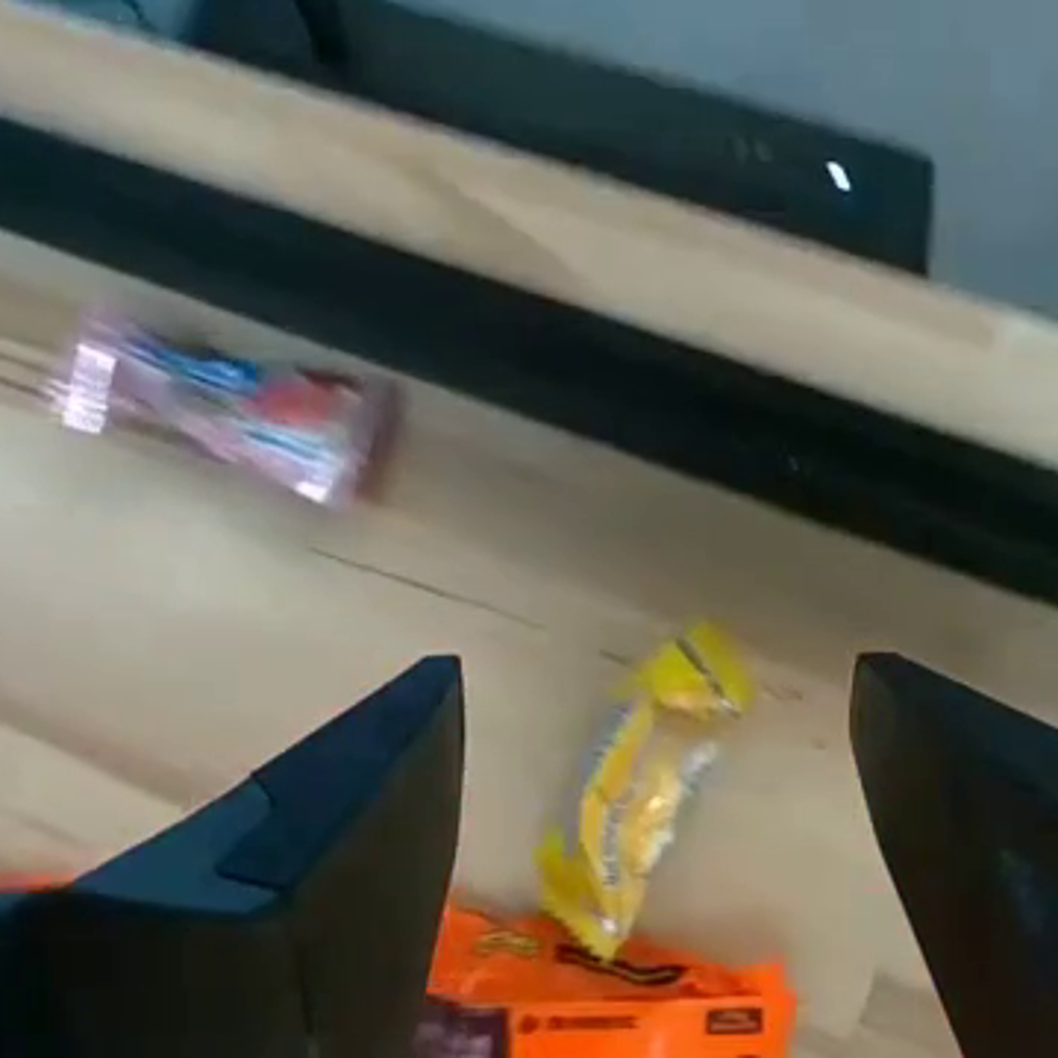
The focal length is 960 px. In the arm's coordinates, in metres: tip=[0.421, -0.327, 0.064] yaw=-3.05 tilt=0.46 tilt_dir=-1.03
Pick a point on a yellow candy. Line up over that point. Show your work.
Yellow candy: pixel (639, 780)
Where the gripper would land: (718, 660)
Gap right in the image: about -0.013 m
Gap up in the image: about -0.020 m
Image right, in the arm's axes = (cos(yaw), sin(yaw)) = (cos(-3.05), sin(-3.05)) = (-0.996, -0.091)
Image up, in the arm's axes = (-sin(yaw), cos(yaw)) = (0.091, -0.996)
Move = gap right * image right + gap up * image up = -0.013 * (-0.996, -0.091) + (-0.020) * (0.091, -0.996) = (0.011, 0.021) m
Target = tip + move = (0.421, -0.327) + (0.011, 0.021) = (0.432, -0.306) m
Distance to move = sqrt(0.011^2 + 0.021^2) = 0.024 m
Already lined up (within 0.02 m)? 0.024 >= 0.02, so no
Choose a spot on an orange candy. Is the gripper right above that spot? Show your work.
Orange candy: pixel (598, 997)
Where the gripper would land: (718, 660)
Gap right in the image: about -0.019 m
Gap up in the image: about -0.052 m
Image right, in the arm's axes = (cos(yaw), sin(yaw)) = (cos(-3.05), sin(-3.05)) = (-0.996, -0.091)
Image up, in the arm's axes = (-sin(yaw), cos(yaw)) = (0.091, -0.996)
Move = gap right * image right + gap up * image up = -0.019 * (-0.996, -0.091) + (-0.052) * (0.091, -0.996) = (0.014, 0.054) m
Target = tip + move = (0.421, -0.327) + (0.014, 0.054) = (0.435, -0.273) m
Distance to move = sqrt(0.014^2 + 0.054^2) = 0.056 m
Lined up (within 0.02 m)? 0.056 >= 0.02, so no
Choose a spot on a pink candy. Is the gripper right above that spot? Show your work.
Pink candy: pixel (227, 412)
Where the gripper would land: (718, 660)
Gap right in the image: about -0.090 m
Gap up in the image: about 0.044 m
Image right, in the arm's axes = (cos(yaw), sin(yaw)) = (cos(-3.05), sin(-3.05)) = (-0.996, -0.091)
Image up, in the arm's axes = (-sin(yaw), cos(yaw)) = (0.091, -0.996)
Move = gap right * image right + gap up * image up = -0.090 * (-0.996, -0.091) + 0.044 * (0.091, -0.996) = (0.094, -0.036) m
Target = tip + move = (0.421, -0.327) + (0.094, -0.036) = (0.515, -0.363) m
Distance to move = sqrt(0.094^2 + (-0.036)^2) = 0.101 m
Lined up (within 0.02 m)? 0.101 >= 0.02, so no
